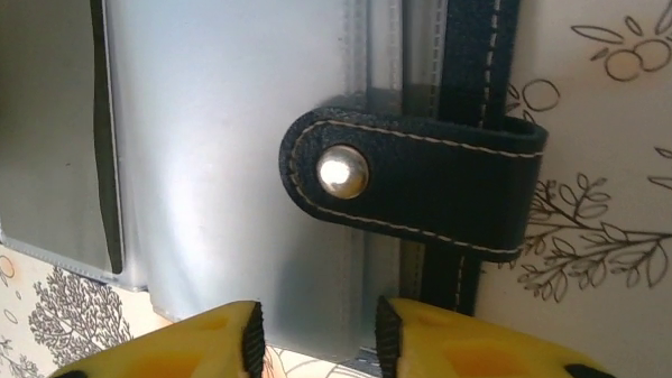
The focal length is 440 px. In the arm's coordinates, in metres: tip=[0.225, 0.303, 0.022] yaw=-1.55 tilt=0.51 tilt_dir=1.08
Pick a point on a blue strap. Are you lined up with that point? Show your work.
Blue strap: at (449, 187)
Where the gripper would land: (325, 316)
Offset right in the image ≈ 0.026 m
Offset up in the image ≈ 0.033 m
Image right, in the arm's axes = (cos(yaw), sin(yaw)) = (cos(-1.55), sin(-1.55)) = (0.021, -1.000)
Image up, in the arm's axes = (-sin(yaw), cos(yaw)) = (1.000, 0.021)
Move = offset right × image right + offset up × image up = 0.026 × (0.021, -1.000) + 0.033 × (1.000, 0.021) = (0.034, -0.025) m
New position = tip + move = (0.225, 0.303) + (0.034, -0.025) = (0.259, 0.278) m
Distance to move = √(0.034² + (-0.025)²) = 0.042 m
Lined up (within 0.02 m)? 0.042 ≥ 0.02, so no
